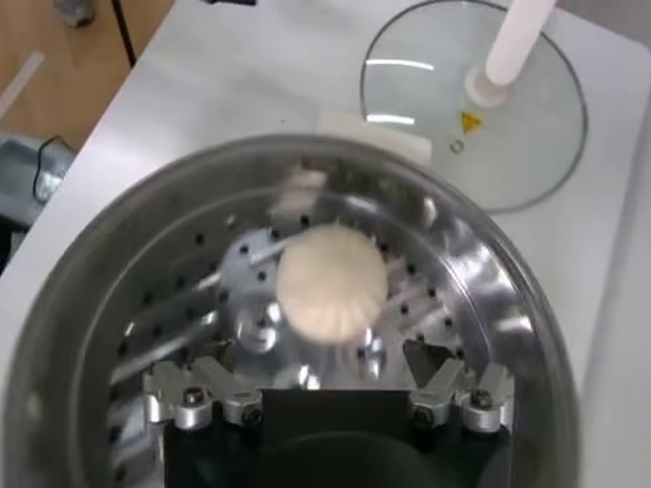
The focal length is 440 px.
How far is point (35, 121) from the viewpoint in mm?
1237

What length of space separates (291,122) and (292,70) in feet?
0.23

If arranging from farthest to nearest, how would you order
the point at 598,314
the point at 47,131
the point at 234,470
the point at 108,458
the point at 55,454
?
the point at 47,131 > the point at 598,314 > the point at 108,458 > the point at 55,454 > the point at 234,470

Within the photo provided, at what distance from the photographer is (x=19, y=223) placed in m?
0.90

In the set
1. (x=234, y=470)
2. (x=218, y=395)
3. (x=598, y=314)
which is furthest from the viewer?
(x=598, y=314)

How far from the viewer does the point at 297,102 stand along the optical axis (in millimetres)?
509

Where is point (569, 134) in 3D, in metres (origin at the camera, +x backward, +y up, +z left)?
(-0.550, 0.135, -0.300)

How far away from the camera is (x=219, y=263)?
30.6 centimetres

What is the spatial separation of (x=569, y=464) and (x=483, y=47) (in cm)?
49.4

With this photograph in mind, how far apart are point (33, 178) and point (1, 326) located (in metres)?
0.76

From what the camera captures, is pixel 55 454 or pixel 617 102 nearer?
pixel 55 454

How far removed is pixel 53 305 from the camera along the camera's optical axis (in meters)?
0.22

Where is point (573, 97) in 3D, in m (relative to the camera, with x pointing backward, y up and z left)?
(-0.565, 0.186, -0.313)

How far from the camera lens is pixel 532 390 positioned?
0.25m

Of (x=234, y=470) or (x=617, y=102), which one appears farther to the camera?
(x=617, y=102)

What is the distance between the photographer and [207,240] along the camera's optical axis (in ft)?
1.01

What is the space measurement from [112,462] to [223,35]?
469mm

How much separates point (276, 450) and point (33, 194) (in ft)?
3.72

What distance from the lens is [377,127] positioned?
291mm

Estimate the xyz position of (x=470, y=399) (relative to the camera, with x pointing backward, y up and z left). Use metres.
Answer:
(-0.155, -0.055, -0.051)

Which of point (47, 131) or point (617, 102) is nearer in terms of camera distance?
point (617, 102)

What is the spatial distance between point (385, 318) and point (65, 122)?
1311mm

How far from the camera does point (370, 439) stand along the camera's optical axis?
0.14 m
